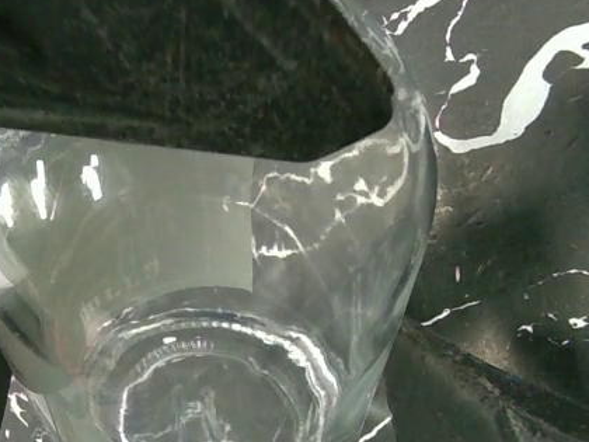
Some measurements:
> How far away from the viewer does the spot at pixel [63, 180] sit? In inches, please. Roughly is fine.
I'd say 4 inches.
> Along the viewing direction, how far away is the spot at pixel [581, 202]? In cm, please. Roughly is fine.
Roughly 17 centimeters from the viewpoint.
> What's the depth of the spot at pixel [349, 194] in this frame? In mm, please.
Maybe 101 millimeters.
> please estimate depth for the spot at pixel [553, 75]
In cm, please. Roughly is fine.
It's 18 centimeters away.
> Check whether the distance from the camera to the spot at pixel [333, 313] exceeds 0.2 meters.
no
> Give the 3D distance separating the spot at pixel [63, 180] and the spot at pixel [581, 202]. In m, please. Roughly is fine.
Straight line: 0.14 meters.
